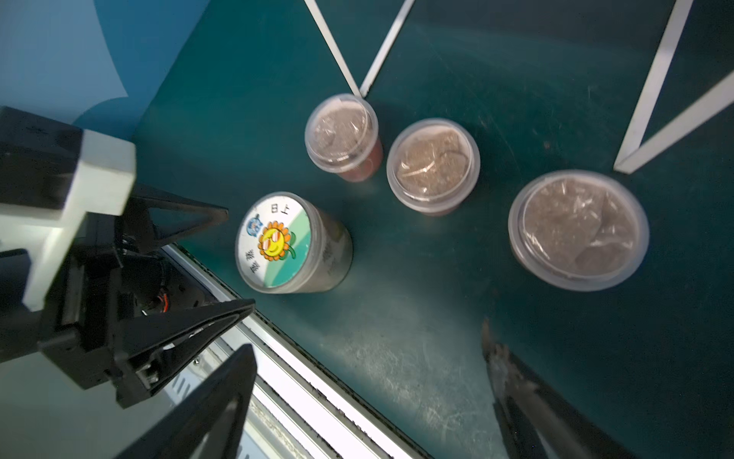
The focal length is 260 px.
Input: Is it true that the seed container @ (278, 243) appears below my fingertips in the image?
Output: No.
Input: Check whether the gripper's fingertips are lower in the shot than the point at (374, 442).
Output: No.
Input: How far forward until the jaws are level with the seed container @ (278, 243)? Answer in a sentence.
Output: In the gripper's forward direction, the gap from the tips to the seed container @ (278, 243) measures 128 millimetres.
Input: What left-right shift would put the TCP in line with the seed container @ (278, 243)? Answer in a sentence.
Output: The lateral offset of the seed container @ (278, 243) from the gripper fingertips is 79 millimetres to the left.
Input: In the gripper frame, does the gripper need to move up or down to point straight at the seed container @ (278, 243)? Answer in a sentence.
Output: For pointing at the seed container @ (278, 243), the required vertical shift in gripper coordinates is down.
